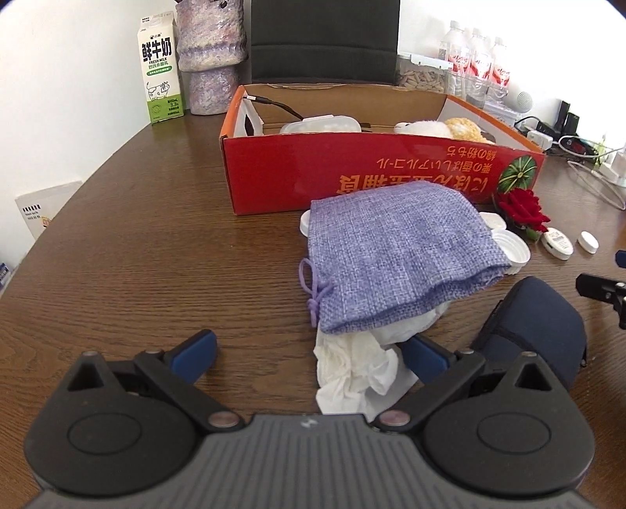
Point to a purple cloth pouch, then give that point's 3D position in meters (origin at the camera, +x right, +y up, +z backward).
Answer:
(395, 254), at (0.039, 0.004, -0.129)

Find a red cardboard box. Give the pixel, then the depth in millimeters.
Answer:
[297, 168], 217 millimeters

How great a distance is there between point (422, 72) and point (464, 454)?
0.580 m

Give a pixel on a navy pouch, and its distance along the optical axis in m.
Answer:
[539, 324], 0.125 m

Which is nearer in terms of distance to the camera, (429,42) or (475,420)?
(475,420)

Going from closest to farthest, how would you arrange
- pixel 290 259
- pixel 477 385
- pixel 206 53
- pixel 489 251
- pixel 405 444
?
1. pixel 405 444
2. pixel 477 385
3. pixel 489 251
4. pixel 290 259
5. pixel 206 53

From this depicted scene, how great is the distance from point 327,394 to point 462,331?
0.324ft

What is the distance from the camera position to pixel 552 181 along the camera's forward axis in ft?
1.143

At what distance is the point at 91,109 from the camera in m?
0.522

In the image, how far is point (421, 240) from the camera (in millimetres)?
130

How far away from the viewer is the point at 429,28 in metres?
0.444

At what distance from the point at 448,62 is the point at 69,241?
65.4 cm

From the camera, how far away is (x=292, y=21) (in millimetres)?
373

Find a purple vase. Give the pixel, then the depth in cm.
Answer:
(211, 55), 39.5 cm

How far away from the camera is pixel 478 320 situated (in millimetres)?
167

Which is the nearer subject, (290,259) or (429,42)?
(290,259)

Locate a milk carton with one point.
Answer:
(160, 70)

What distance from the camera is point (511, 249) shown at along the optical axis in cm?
20.0

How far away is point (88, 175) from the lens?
0.656 m

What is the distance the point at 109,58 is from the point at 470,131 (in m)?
0.760

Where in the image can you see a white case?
(321, 123)

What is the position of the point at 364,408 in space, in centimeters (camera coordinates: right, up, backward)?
(2.4, -6.6, -11.7)

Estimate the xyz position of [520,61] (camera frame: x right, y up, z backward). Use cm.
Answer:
(53.3, 50.7, -45.5)
